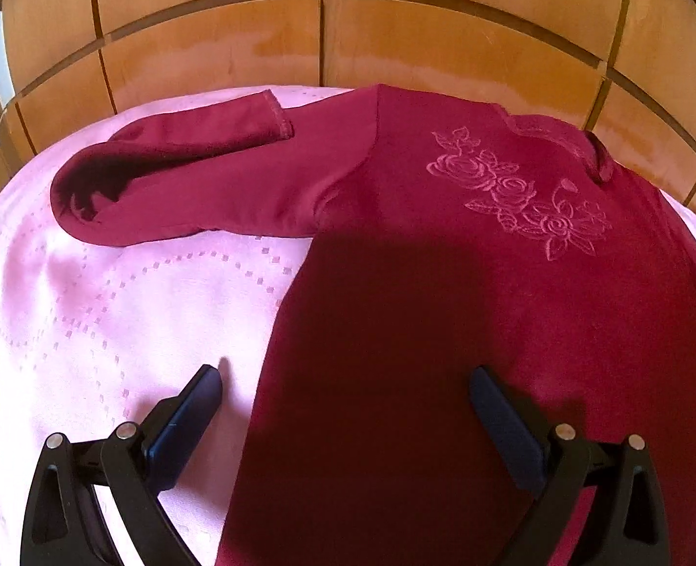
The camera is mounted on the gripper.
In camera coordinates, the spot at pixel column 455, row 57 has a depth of 29.8 cm.
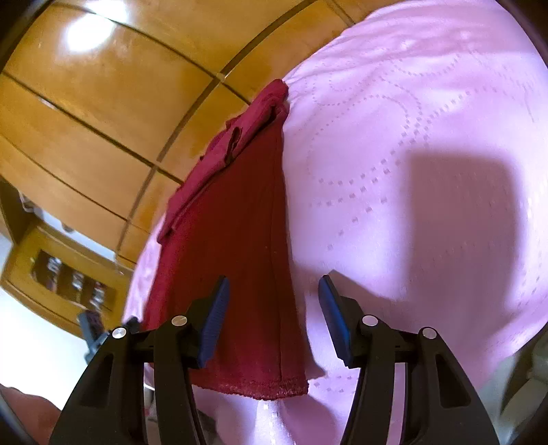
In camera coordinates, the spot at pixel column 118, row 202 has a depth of 76.4 cm.
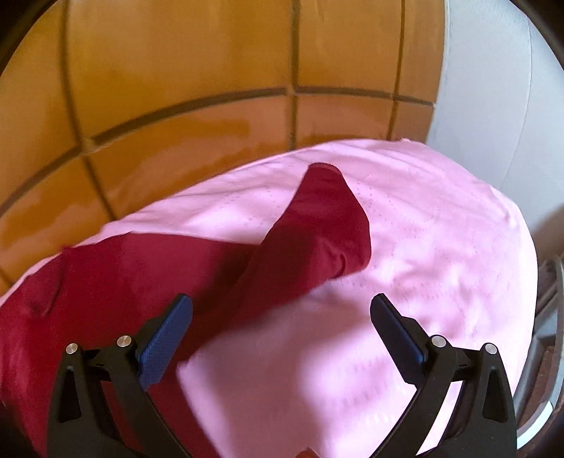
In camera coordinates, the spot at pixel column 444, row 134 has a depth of 74.6 cm.
